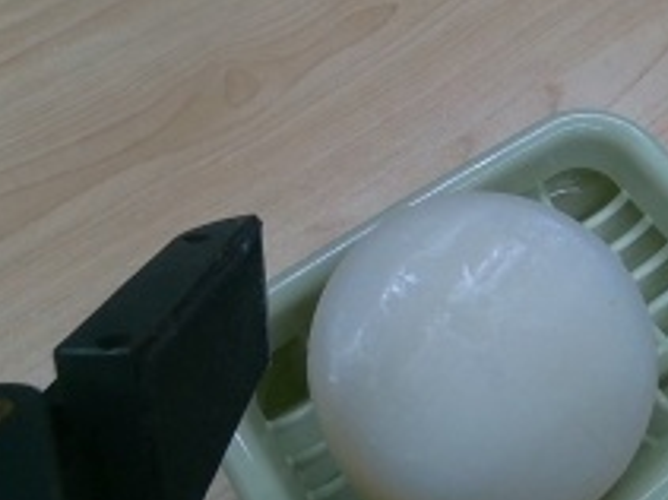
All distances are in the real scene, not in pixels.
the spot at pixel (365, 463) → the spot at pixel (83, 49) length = 173 mm
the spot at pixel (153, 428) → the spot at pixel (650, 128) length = 177 mm
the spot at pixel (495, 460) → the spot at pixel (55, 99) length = 178 mm
